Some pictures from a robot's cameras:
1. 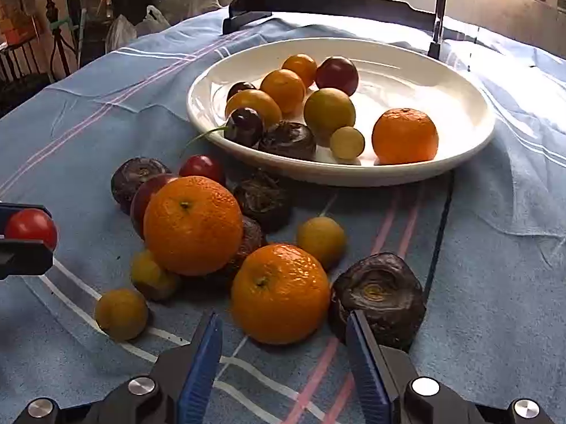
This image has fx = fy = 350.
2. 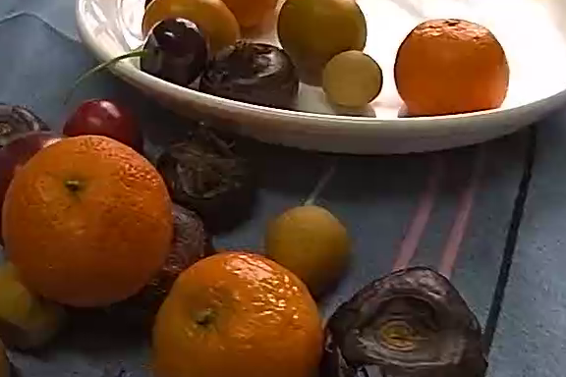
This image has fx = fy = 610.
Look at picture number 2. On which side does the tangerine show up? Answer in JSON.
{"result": "left"}
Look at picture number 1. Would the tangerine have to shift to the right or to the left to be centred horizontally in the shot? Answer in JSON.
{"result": "right"}
